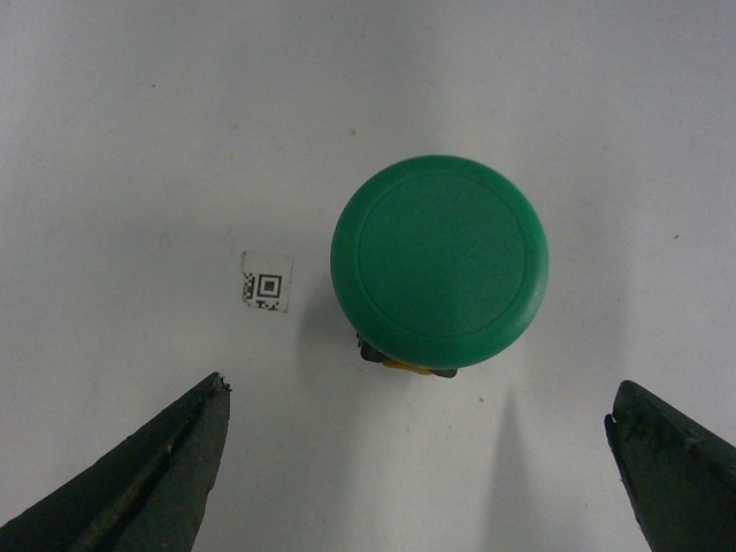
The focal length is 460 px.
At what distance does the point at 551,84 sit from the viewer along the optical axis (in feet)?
0.556

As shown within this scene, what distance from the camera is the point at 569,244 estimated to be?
0.158 meters

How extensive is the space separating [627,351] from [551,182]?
2.50 inches

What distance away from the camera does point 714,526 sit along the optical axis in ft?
0.236

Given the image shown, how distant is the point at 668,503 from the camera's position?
0.082 meters

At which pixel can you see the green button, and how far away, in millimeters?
[439,262], 85 millimeters

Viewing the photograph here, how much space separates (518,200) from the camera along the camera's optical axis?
0.088 meters

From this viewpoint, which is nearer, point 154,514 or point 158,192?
point 154,514

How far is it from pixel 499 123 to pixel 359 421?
11.6 cm

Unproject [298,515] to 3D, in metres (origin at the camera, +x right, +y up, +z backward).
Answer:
(-0.025, -0.073, -0.144)

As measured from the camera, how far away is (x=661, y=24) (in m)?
0.174

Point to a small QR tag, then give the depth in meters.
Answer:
(267, 284), 0.157 meters

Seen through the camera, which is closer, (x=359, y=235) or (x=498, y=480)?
(x=359, y=235)

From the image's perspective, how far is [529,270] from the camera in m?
0.085

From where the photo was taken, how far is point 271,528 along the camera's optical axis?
0.144 metres

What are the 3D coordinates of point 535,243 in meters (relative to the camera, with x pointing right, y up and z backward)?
(0.030, 0.008, -0.087)

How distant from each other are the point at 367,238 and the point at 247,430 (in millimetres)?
94

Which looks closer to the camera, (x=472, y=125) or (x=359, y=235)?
(x=359, y=235)

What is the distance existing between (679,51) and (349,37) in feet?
0.411
